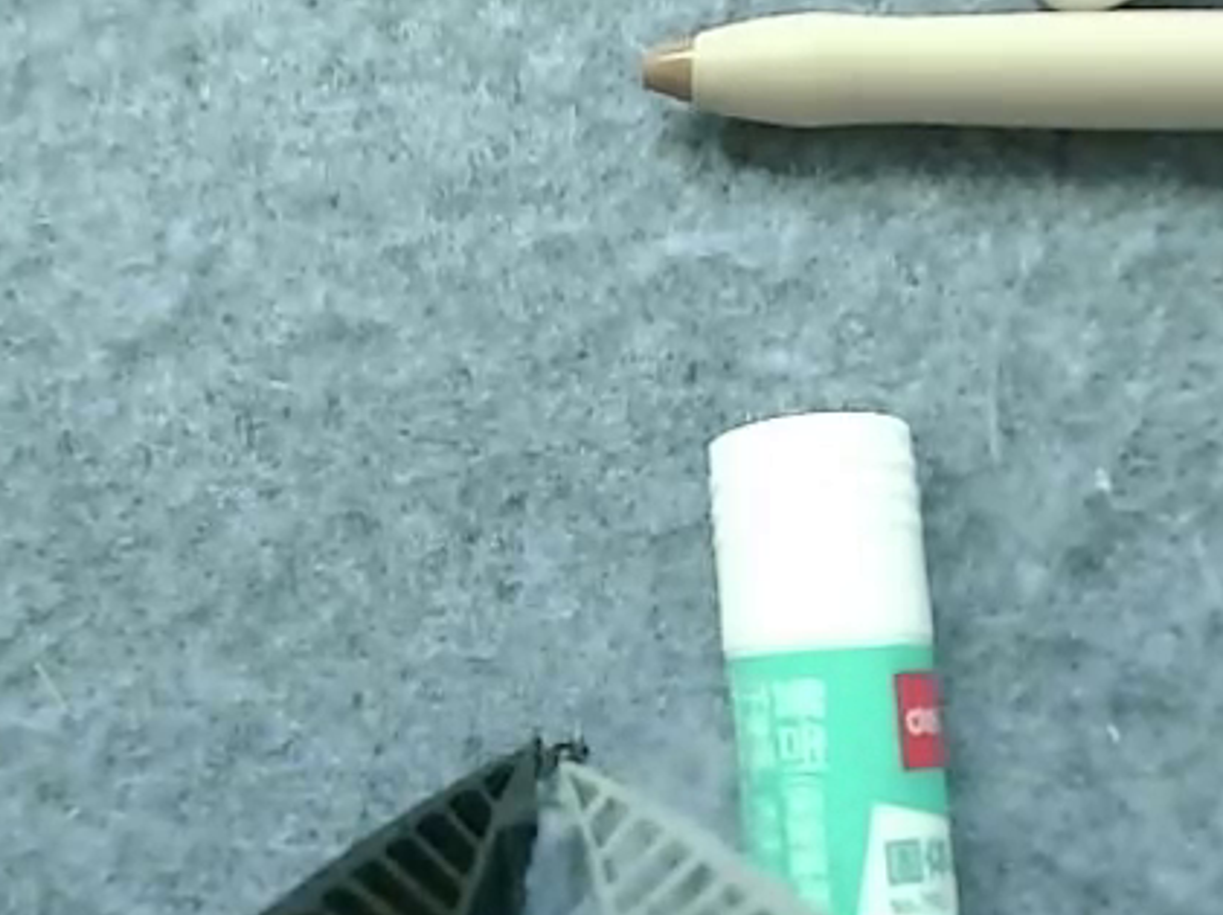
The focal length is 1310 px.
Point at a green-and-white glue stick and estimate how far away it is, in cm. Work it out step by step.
Position in the image: (835, 730)
Edges: (737, 736), (942, 714)
Span in the image = √((942 - 737)² + (736 - 714)²) = 206 px
Actual span ≈ 1.9 cm
Distance from the camera = focal length × actual span / span in the image = 1310 × 1.9 / 206 = 12.1 cm
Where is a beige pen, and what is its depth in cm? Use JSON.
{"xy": [1021, 65], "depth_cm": 13.0}
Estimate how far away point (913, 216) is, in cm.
13.9
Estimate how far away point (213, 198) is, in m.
0.152
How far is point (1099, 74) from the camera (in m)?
0.129
